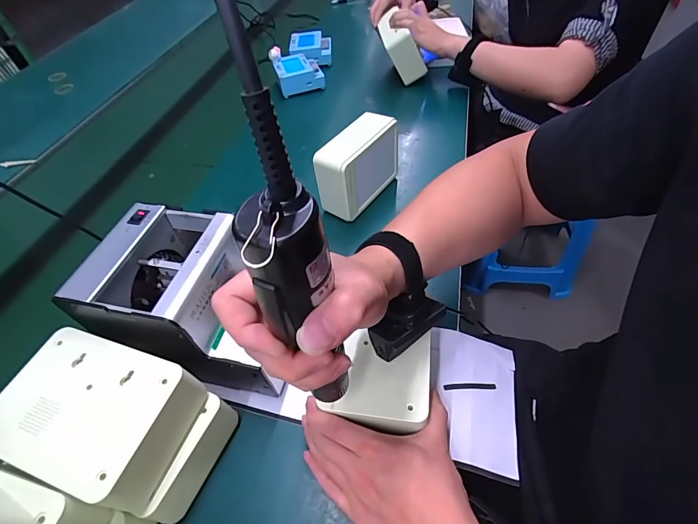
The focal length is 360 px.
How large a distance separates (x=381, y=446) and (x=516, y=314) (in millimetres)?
1083

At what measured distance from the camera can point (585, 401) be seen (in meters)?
0.383

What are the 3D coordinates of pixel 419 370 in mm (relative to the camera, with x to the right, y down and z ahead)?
(66, 103, 343)

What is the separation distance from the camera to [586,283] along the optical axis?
122.1cm

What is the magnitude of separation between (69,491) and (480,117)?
1.020 metres

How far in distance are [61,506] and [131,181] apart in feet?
1.897

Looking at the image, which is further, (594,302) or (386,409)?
(594,302)

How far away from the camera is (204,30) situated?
3.846 ft

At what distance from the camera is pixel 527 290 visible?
1260mm

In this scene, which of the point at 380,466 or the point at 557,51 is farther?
the point at 557,51

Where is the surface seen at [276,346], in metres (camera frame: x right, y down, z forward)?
(-0.038, 0.044, 0.191)

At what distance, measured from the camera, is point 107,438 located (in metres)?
0.272

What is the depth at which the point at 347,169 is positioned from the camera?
479 millimetres

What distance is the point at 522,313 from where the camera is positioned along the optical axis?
123.6cm

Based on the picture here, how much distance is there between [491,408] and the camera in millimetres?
375

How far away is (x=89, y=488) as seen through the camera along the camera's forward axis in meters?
0.250

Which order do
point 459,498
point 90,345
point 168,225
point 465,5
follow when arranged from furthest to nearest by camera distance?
point 465,5 → point 168,225 → point 90,345 → point 459,498

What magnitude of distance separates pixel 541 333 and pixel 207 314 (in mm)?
1189

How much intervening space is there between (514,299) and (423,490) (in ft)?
3.627

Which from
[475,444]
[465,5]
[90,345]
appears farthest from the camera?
[465,5]

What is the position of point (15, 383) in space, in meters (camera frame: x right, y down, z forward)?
(-0.276, 0.101, 0.301)

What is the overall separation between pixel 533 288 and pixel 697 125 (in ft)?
3.801

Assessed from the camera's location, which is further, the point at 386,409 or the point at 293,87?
the point at 293,87
